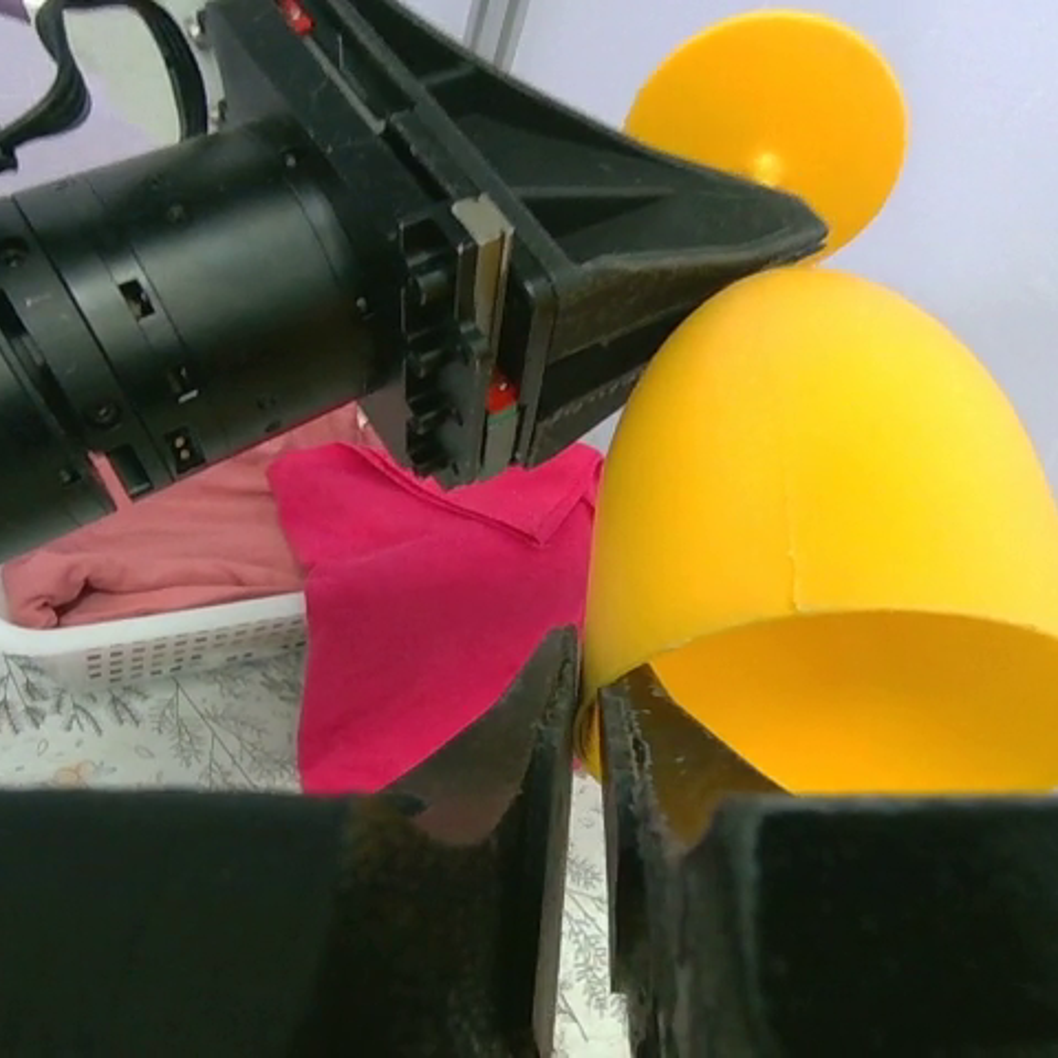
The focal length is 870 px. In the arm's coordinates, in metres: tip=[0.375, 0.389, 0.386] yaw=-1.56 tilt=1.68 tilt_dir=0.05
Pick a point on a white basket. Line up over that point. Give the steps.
White basket: at (117, 651)
Spot straight below the gripper: (590, 646)
Gap right in the picture ≈ -0.151 m
Gap up in the picture ≈ 0.174 m
Picture right, in the arm's axes = (cos(yaw), sin(yaw)) = (cos(-1.56), sin(-1.56)) = (0.011, -1.000)
Picture up, in the arm's axes = (-sin(yaw), cos(yaw)) = (1.000, 0.011)
Move = gap right · picture right + gap up · picture up = -0.151 · (0.011, -1.000) + 0.174 · (1.000, 0.011) = (0.172, 0.153) m
Goal = tip + move = (0.375, 0.389) + (0.172, 0.153) = (0.547, 0.542) m
Distance to move = √(0.172² + 0.153²) = 0.230 m
Lined up already (within 0.02 m)? 0.230 ≥ 0.02, so no
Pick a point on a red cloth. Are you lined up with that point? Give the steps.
Red cloth: at (437, 585)
Spot straight below the gripper: (590, 646)
Gap right in the picture ≈ -0.004 m
Gap up in the picture ≈ 0.243 m
Picture right, in the arm's axes = (cos(yaw), sin(yaw)) = (cos(-1.56), sin(-1.56)) = (0.011, -1.000)
Picture up, in the arm's axes = (-sin(yaw), cos(yaw)) = (1.000, 0.011)
Move = gap right · picture right + gap up · picture up = -0.004 · (0.011, -1.000) + 0.243 · (1.000, 0.011) = (0.243, 0.007) m
Goal = tip + move = (0.375, 0.389) + (0.243, 0.007) = (0.618, 0.396) m
Distance to move = √(0.243² + 0.007²) = 0.243 m
Lined up (within 0.02 m)? 0.243 ≥ 0.02, so no
